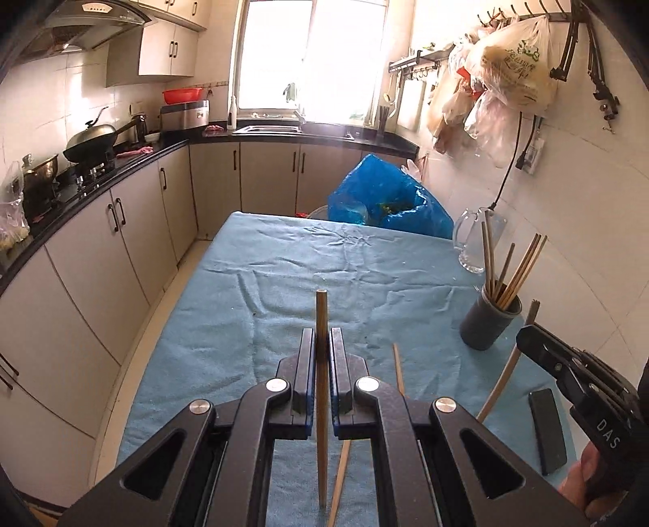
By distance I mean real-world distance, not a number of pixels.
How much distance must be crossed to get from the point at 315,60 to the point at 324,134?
0.78 meters

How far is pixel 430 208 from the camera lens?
27.65 inches

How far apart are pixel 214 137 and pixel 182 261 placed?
2.788 ft

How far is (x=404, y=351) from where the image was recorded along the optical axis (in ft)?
1.14

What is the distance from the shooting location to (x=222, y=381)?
274 mm

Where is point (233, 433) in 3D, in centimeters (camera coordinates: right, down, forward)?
(-2.5, 4.6, 5.6)

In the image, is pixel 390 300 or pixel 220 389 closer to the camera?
pixel 220 389

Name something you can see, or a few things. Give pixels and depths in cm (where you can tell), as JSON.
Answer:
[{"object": "blue plastic bag", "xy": [385, 198], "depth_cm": 87.3}, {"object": "pale wooden chopstick", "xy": [321, 364]}, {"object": "flat black block", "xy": [547, 429]}, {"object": "counter", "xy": [283, 259], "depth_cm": 48.7}]

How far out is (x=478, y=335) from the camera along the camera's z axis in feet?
1.13

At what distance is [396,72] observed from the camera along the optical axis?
132.2 centimetres

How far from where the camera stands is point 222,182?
1.45 meters

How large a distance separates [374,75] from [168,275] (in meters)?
2.07

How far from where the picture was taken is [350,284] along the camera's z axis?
452 millimetres

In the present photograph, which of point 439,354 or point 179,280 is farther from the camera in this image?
point 179,280

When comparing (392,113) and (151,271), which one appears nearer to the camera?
(151,271)

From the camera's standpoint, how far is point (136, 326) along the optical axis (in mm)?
966

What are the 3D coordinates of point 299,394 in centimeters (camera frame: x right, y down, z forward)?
(-0.7, 4.1, 7.6)

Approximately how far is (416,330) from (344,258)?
0.694ft
